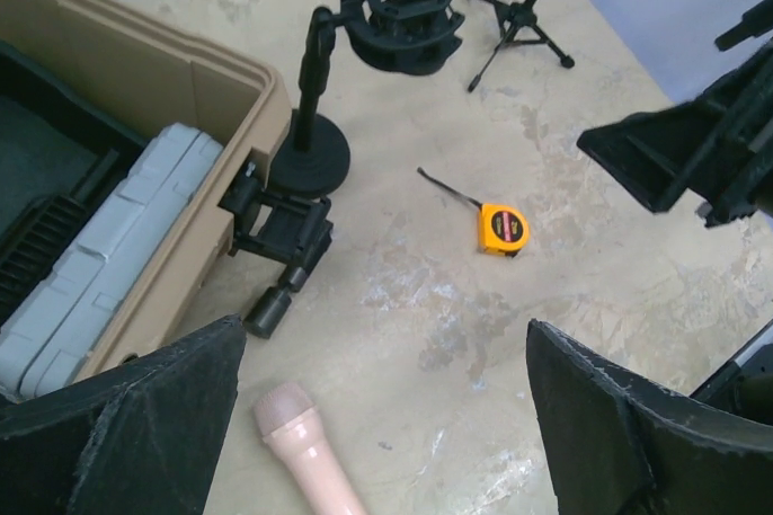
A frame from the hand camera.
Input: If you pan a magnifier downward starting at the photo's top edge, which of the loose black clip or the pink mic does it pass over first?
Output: the loose black clip
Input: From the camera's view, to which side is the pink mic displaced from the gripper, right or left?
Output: left
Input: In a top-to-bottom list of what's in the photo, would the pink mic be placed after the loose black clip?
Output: yes
